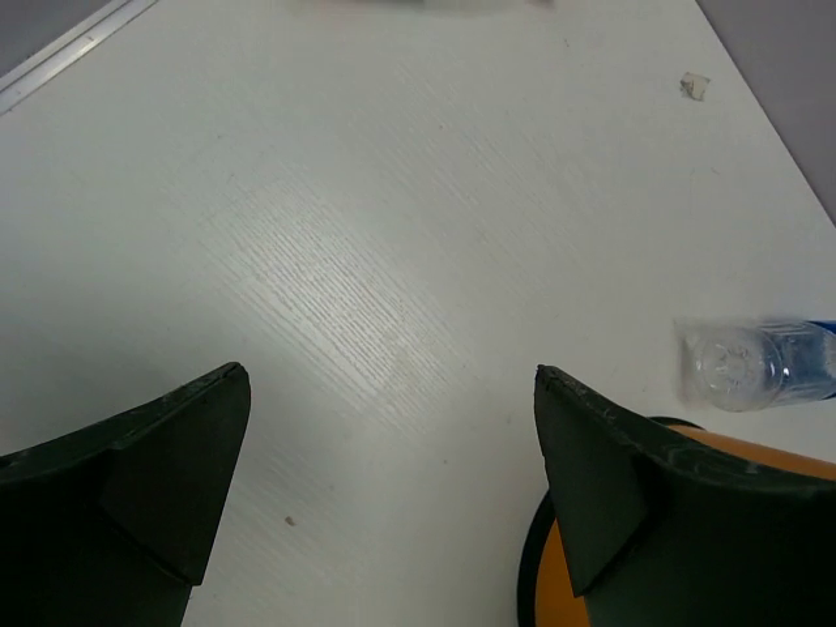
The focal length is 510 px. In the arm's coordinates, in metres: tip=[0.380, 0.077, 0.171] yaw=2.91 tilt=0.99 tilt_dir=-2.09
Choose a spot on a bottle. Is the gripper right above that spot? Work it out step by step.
Bottle: at (776, 362)
Where the gripper would land: (293, 359)
Gap right in the picture ~ 0.337 m
Gap up in the picture ~ -0.005 m
Picture right, in the arm's axes = (cos(yaw), sin(yaw)) = (cos(2.91), sin(2.91)) = (-0.973, 0.230)
Picture up, in the arm's axes = (-sin(yaw), cos(yaw)) = (-0.230, -0.973)
Move = gap right * picture right + gap up * picture up = 0.337 * (-0.973, 0.230) + (-0.005) * (-0.230, -0.973) = (-0.327, 0.082) m
Target = tip + move = (0.380, 0.077) + (-0.327, 0.082) = (0.053, 0.159) m
Length of the move = sqrt((-0.327)**2 + 0.082**2) = 0.337 m
Lined up (within 0.02 m)? 0.337 >= 0.02, so no
